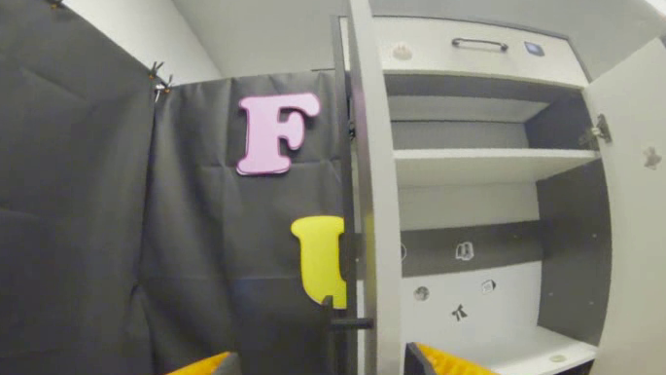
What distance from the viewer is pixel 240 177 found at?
39.4 centimetres

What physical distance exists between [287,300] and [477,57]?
347mm

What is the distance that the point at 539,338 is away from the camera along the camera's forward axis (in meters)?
0.22

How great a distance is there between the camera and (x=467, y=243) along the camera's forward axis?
0.27 m

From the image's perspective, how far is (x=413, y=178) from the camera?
23.2 centimetres

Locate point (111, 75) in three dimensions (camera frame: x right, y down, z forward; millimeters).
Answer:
(-371, -221, 397)

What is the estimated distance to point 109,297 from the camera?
307 millimetres

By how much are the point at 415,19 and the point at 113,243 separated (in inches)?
17.44

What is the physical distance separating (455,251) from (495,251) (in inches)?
1.72

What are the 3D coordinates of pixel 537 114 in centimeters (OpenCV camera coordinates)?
(20.9, -8.6, 26.0)

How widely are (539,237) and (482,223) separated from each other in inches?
2.86

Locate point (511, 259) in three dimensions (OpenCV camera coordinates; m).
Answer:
(0.177, 0.078, 0.263)

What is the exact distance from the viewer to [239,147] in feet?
1.33

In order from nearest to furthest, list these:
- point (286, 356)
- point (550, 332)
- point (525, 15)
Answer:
point (550, 332) → point (286, 356) → point (525, 15)

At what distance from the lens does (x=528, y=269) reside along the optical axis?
26.0 cm

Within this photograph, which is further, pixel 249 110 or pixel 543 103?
pixel 249 110

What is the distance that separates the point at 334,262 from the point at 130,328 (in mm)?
304

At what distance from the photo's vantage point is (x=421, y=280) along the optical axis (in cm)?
26.3

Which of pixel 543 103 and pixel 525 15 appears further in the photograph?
pixel 525 15

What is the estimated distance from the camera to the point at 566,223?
0.739 ft

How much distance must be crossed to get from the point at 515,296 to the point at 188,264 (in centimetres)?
38.7

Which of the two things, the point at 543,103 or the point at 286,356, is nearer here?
the point at 543,103

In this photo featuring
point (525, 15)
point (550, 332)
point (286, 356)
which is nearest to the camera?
point (550, 332)
